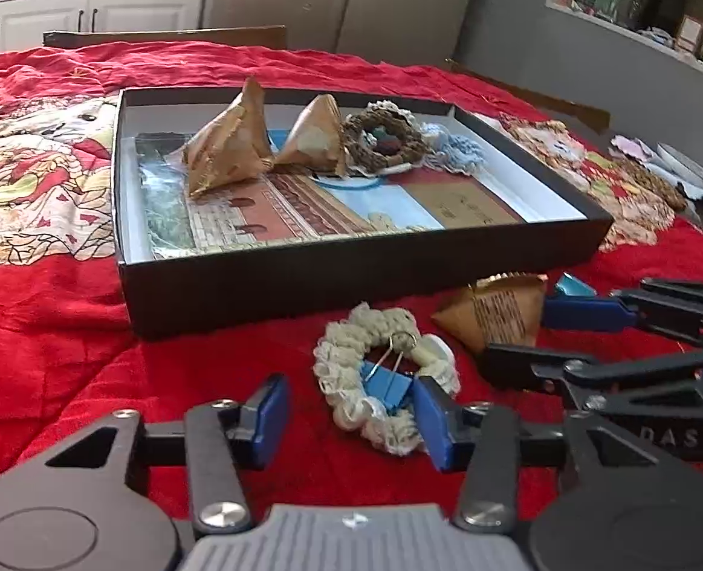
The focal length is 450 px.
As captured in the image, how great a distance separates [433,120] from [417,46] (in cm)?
126.7

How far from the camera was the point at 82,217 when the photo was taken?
0.735ft

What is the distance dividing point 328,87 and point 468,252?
0.357m

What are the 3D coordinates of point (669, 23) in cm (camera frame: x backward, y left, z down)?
(-198.0, -204.5, -167.9)

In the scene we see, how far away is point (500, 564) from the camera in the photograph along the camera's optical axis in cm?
4.8

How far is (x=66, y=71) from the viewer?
39.9 centimetres

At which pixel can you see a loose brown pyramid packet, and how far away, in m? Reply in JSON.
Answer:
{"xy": [495, 310], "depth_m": 0.200}

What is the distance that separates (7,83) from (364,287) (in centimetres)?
48.1

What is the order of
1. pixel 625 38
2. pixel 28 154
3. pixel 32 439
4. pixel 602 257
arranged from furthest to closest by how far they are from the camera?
1. pixel 625 38
2. pixel 602 257
3. pixel 28 154
4. pixel 32 439

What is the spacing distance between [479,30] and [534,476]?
170.0cm

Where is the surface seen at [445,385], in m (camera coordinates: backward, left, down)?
(-0.177, -0.038, 0.041)

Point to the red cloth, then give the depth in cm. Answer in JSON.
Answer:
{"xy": [30, 352], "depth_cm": 15.2}

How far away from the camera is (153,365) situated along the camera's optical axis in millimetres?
167

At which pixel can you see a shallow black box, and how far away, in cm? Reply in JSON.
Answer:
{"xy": [350, 280], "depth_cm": 20.4}

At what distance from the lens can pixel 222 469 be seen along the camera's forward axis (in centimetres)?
7.2

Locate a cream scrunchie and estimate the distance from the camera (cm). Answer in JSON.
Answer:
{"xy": [340, 376], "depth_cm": 16.8}

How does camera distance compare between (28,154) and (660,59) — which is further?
(660,59)

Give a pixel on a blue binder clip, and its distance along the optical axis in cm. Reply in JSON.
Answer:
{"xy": [390, 385], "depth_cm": 17.1}

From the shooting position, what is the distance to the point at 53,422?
134 mm

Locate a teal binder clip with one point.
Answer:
[574,289]

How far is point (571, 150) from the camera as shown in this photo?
548mm

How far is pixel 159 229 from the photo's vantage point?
0.725ft

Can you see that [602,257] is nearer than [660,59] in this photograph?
Yes
